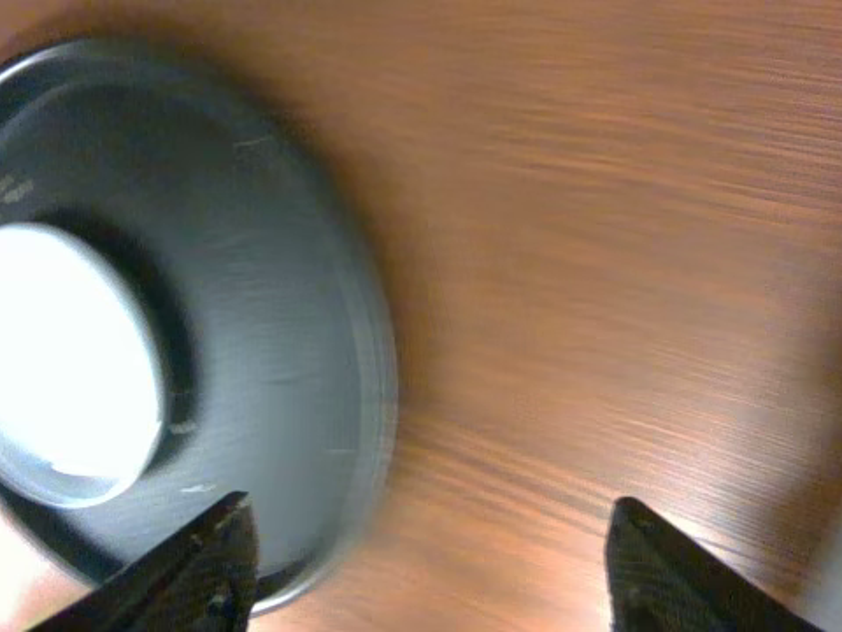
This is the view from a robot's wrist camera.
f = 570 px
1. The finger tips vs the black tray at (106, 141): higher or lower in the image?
lower
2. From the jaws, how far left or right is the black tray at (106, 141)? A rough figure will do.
19 cm to the left
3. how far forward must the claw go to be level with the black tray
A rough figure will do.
28 cm
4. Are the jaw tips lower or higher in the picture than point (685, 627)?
higher
